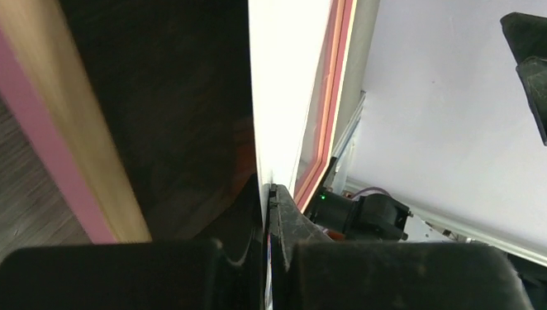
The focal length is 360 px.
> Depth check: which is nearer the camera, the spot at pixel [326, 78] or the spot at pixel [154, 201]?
the spot at pixel [154, 201]
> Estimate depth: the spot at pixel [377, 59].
28.5 inches
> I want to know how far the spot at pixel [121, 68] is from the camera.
5.5 inches
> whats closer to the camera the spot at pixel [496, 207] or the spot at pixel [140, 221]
the spot at pixel [140, 221]
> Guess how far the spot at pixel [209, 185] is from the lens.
9.6 inches
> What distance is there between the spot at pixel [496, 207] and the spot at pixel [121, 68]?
35.4 inches
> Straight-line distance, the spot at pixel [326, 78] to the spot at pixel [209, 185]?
9.0 inches
